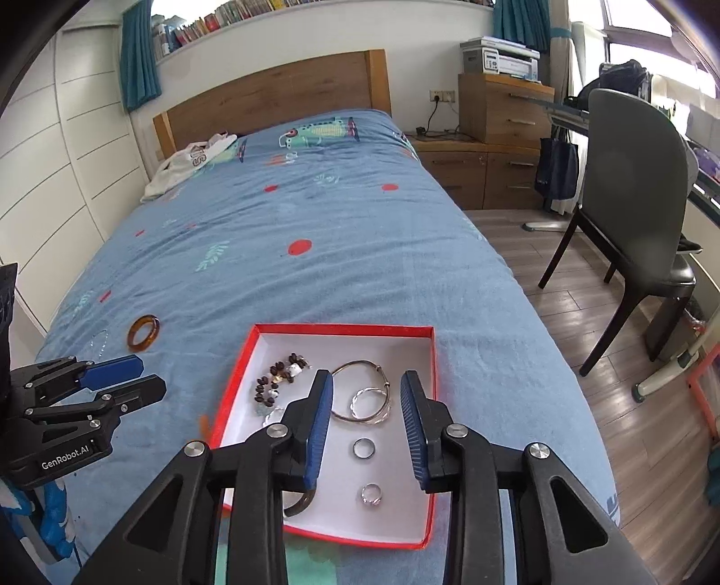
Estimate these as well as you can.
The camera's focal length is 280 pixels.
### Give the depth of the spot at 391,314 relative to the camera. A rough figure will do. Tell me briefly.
It's roughly 34 centimetres from the lens.

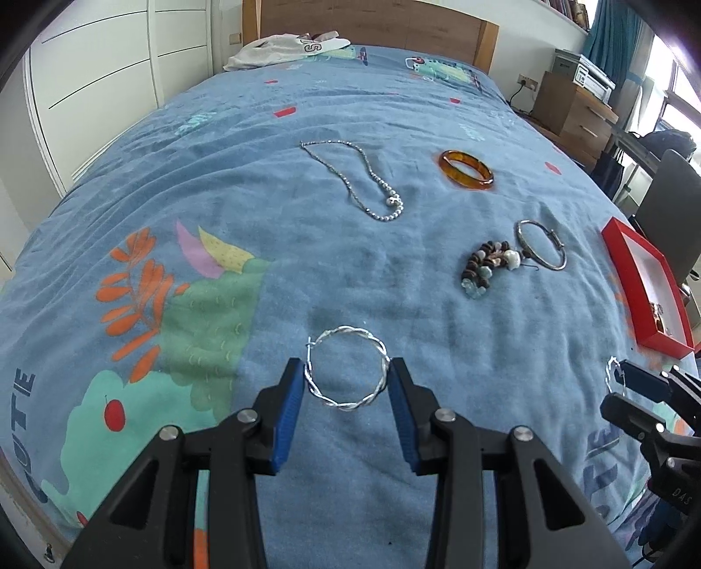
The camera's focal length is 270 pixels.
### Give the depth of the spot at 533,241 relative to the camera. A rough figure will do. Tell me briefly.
It's roughly 23 centimetres from the lens.

